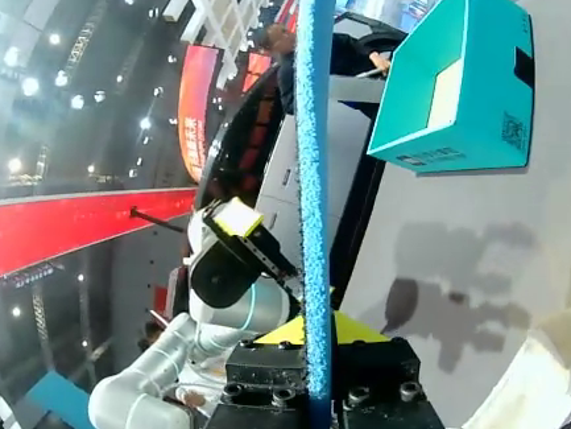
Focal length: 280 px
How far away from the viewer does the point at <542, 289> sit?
20.4 centimeters
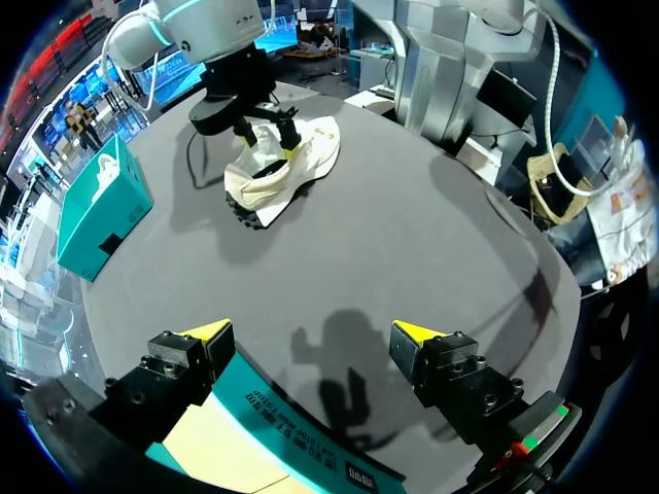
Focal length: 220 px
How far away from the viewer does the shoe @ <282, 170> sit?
33.5 centimeters
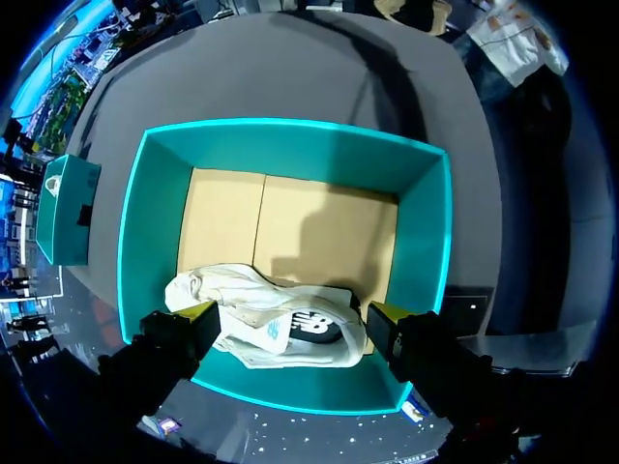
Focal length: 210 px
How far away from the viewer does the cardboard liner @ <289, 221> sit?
31.0 centimeters
